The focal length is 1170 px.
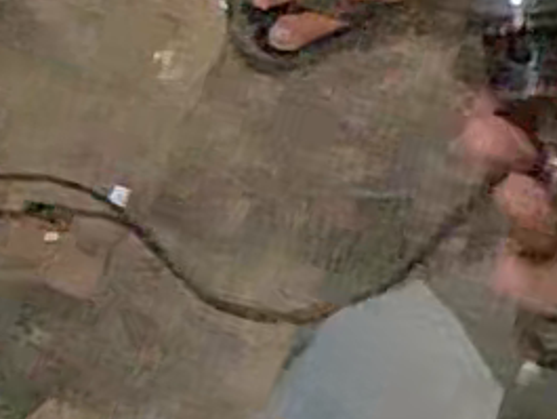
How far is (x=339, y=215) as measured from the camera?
1136 mm

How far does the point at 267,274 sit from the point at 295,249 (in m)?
0.04

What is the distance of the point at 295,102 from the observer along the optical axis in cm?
115.0

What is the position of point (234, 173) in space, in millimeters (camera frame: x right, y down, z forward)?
(-43, -35, 1140)

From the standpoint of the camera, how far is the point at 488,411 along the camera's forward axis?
1.09 metres

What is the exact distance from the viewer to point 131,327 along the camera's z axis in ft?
3.62

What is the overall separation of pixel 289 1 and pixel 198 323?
32.7 cm

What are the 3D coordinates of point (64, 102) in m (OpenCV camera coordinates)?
(-0.204, -0.102, 1.106)

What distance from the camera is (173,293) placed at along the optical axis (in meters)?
1.11

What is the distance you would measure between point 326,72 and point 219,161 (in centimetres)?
13.5

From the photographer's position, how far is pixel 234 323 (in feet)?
3.66

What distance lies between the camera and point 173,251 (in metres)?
1.13

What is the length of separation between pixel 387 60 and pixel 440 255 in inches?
7.64

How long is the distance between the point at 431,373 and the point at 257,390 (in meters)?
0.16

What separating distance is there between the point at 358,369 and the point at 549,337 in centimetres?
17.9

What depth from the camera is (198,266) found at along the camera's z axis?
1.12 metres

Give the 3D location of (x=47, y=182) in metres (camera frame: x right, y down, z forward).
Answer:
(-0.221, -0.026, 1.109)

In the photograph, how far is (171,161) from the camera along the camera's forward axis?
3.730 ft
